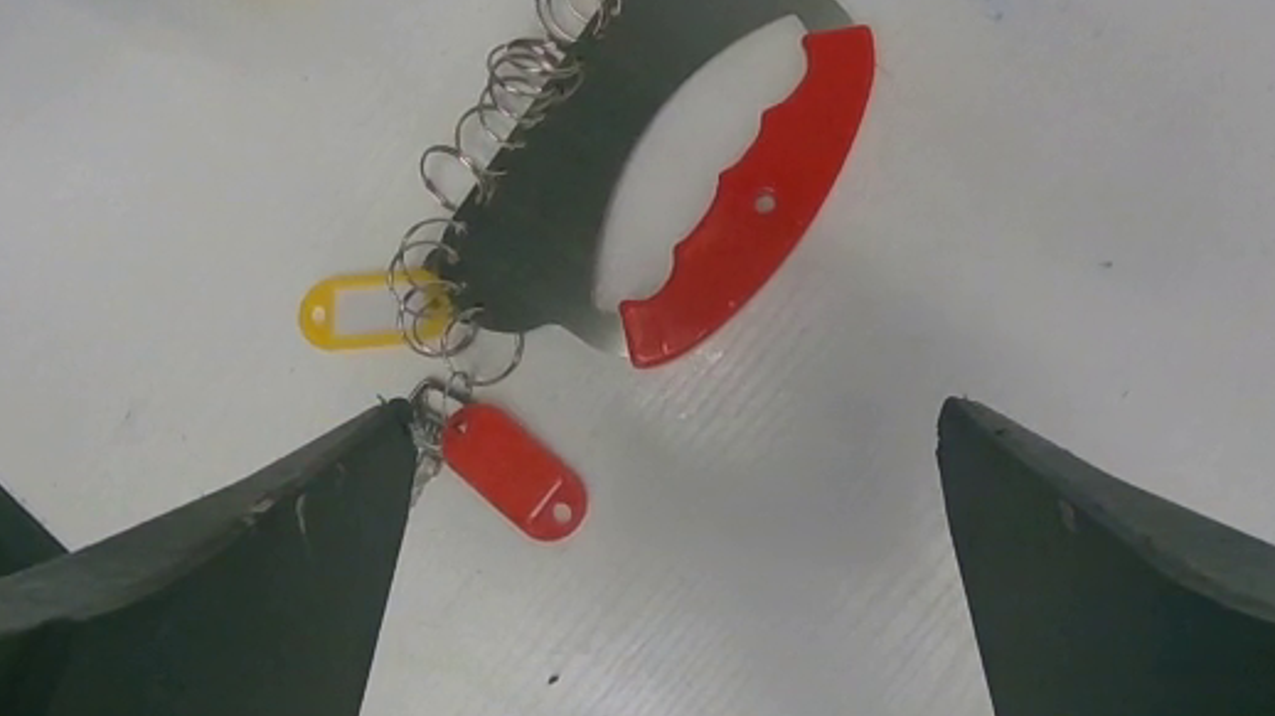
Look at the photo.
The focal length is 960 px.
If the red tag at pixel 491,449 rolls and bumps the red curved clip at pixel 774,190, does the red curved clip at pixel 774,190 get pushed right or left as the camera sees it? -> right
With y growing downward, would a filter keeping objects whose y is smaller than the y of the red curved clip at pixel 774,190 keep the red tag at pixel 491,449? -> no
Rotate the picture so its left edge becomes the top. Is the red tag at pixel 491,449 now above or below the red curved clip at pixel 774,190? -> above
Turn the image upside down: which of the red curved clip at pixel 774,190 or the red tag at pixel 491,449 would now appear higher? -> the red tag
